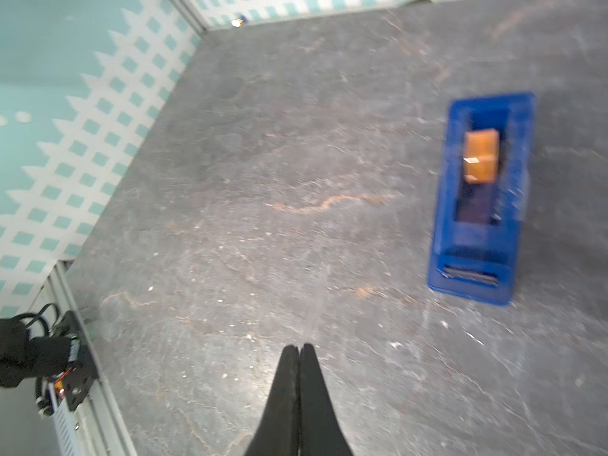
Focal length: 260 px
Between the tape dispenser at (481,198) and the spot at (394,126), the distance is 6 in.
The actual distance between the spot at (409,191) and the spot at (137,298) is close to 19 in.
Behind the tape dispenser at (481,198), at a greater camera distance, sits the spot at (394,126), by 5 in.
